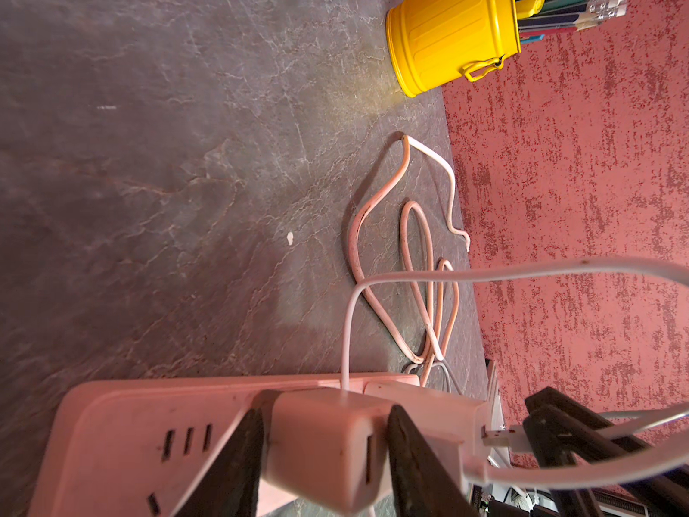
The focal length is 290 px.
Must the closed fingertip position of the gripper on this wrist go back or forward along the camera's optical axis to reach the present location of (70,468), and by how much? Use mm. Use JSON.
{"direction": "back", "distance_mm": 31}

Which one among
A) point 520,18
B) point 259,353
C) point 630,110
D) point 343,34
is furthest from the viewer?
point 630,110

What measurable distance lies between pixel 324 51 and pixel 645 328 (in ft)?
2.23

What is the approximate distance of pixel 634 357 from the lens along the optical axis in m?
0.56

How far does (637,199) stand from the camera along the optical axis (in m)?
0.50

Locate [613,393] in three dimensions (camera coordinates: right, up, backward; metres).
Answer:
(0.515, -0.244, -0.599)

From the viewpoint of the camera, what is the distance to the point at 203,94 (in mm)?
130

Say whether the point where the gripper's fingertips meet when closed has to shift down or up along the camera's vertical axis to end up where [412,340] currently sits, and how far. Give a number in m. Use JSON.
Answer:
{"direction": "down", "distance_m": 0.031}

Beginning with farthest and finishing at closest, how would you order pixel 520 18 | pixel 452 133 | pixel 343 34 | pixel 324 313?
pixel 452 133, pixel 520 18, pixel 343 34, pixel 324 313

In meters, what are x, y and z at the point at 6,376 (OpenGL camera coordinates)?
(-0.092, -0.030, -0.073)

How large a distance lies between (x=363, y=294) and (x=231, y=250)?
0.401 feet

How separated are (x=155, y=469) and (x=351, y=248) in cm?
16.3

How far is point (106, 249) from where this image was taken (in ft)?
0.31

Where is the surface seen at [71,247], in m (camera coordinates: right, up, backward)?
(-0.087, 0.003, -0.087)

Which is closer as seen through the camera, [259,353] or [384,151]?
[259,353]

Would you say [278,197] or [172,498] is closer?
[172,498]

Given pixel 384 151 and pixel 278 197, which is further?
pixel 384 151

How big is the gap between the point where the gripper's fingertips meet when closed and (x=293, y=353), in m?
0.07

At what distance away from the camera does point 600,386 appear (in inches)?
23.88

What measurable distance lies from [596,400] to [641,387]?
0.248ft

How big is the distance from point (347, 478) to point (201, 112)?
5.72 inches

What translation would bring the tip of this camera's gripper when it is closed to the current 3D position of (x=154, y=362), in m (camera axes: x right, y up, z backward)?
(-0.064, 0.014, -0.008)

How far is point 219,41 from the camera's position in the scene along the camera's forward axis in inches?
5.49

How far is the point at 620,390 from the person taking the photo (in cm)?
59.1

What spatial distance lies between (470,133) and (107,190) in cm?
61.7

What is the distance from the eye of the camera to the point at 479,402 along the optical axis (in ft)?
0.52

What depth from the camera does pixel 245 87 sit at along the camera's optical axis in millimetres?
152
